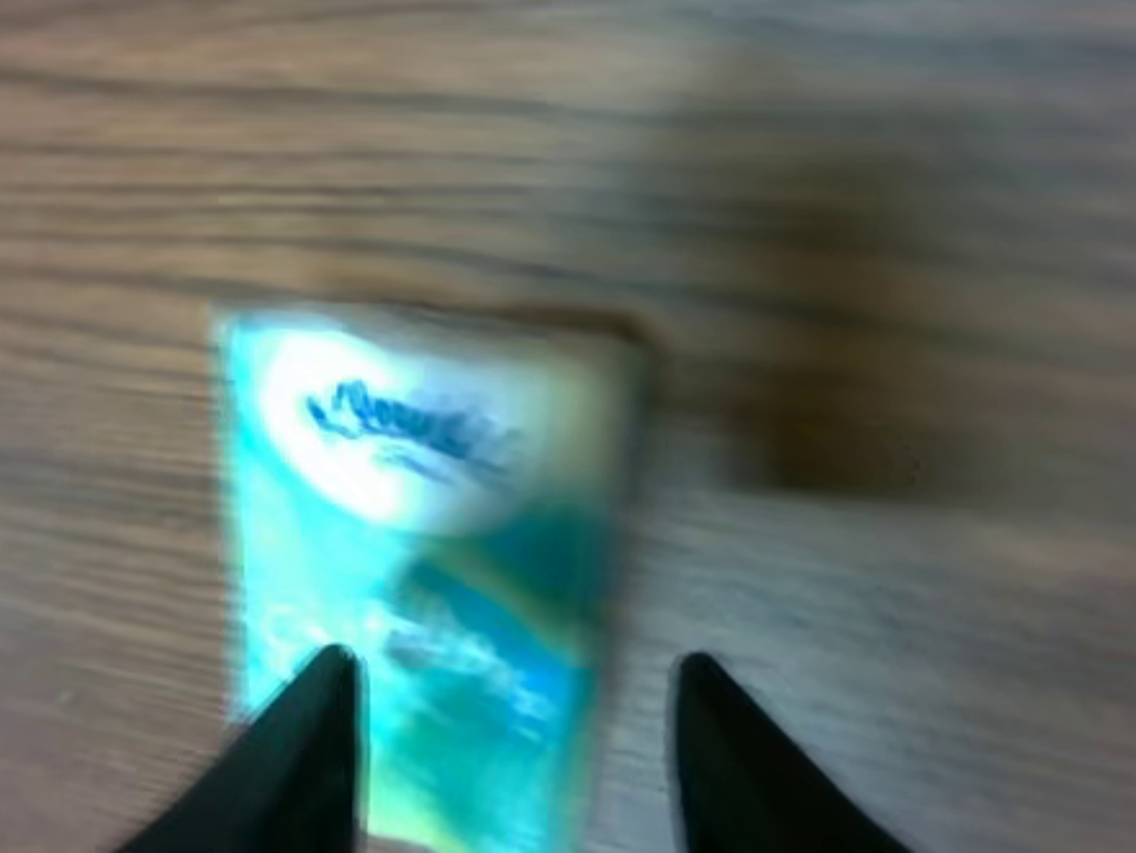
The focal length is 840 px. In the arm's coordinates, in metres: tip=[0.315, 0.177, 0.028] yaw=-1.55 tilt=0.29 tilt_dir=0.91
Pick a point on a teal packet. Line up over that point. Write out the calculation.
Teal packet: at (430, 438)
Going straight down, the gripper lands at: (576, 598)
Error right in the picture ≈ -0.019 m
Error up in the picture ≈ 0.023 m
Picture right, in the arm's axes = (cos(yaw), sin(yaw)) = (cos(-1.55), sin(-1.55)) = (0.021, -1.000)
Picture up, in the arm's axes = (-sin(yaw), cos(yaw)) = (1.000, 0.021)
Move = error right × picture right + error up × picture up = -0.019 × (0.021, -1.000) + 0.023 × (1.000, 0.021) = (0.023, 0.019) m
Goal = tip + move = (0.315, 0.177) + (0.023, 0.019) = (0.338, 0.196) m
Distance to move = √(0.023² + 0.019²) = 0.030 m
Lined up already (within 0.02 m)? 0.030 ≥ 0.02, so no
